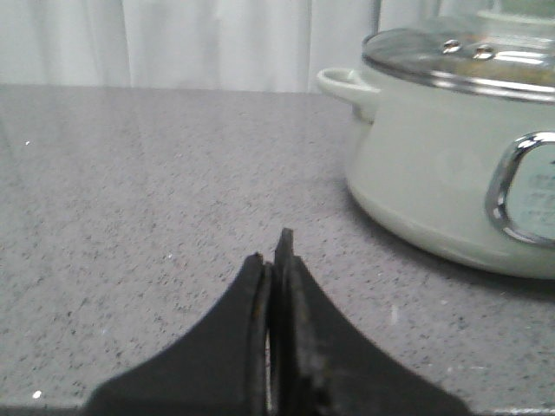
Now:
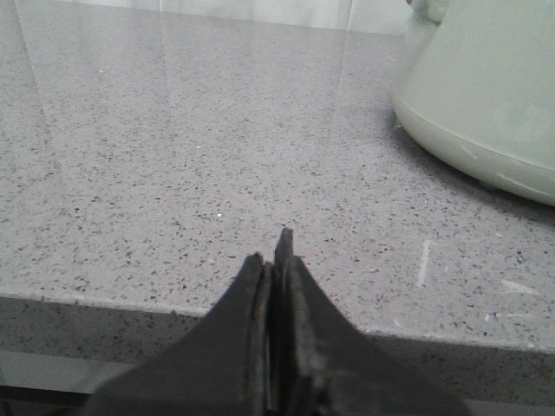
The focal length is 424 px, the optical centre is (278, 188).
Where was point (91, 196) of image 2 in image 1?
[79, 300]
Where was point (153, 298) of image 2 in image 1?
hidden
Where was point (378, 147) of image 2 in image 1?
[338, 220]
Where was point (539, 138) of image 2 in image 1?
[466, 217]
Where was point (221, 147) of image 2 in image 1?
[196, 235]
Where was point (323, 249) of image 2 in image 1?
hidden
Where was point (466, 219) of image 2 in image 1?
[415, 289]
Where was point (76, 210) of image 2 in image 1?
[67, 316]
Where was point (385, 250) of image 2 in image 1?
hidden
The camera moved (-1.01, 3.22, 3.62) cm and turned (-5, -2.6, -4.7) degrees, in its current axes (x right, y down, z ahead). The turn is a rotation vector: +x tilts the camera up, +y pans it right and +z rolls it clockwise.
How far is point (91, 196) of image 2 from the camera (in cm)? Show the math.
Same point in image 1: (79, 300)
Lens distortion: small
Without the rotation = (79, 300) rotated by (5, 2.6, 4.7) degrees = (98, 244)
Shift in y = 244 - 196 = 48 px
Pixels from centre = 244 - 188 = 56 px
Depth = (focal length * move down - pixels from centre * move ahead) / shift = (424 * 3.22 - 56 * 3.62) / 48 = (1365.28 - 202.72) / 48 = 1162.56 / 48 = 24.2 cm
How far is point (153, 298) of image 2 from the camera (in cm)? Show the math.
Same point in image 1: hidden, so can't triangulate
Depth by eye: about 18.2 cm
